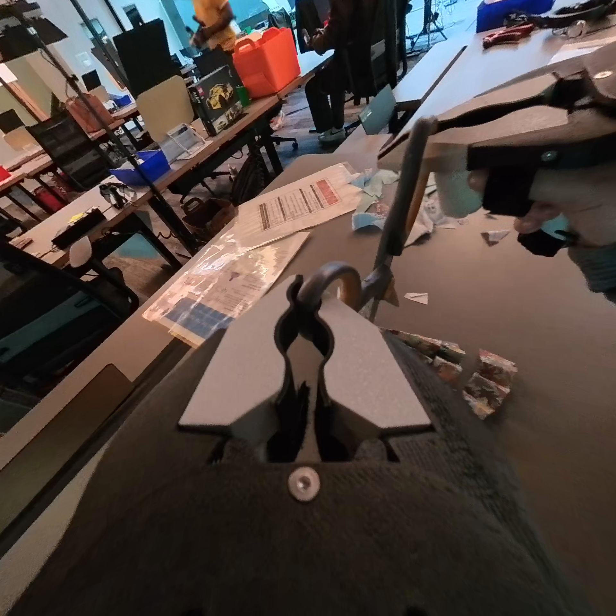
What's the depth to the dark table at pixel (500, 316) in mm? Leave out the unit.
298
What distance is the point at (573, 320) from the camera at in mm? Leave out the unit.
274
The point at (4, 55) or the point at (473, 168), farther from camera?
point at (4, 55)
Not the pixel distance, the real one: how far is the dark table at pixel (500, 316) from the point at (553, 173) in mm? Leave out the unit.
201
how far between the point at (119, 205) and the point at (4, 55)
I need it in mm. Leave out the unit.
587
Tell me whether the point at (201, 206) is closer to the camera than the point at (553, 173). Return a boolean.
False
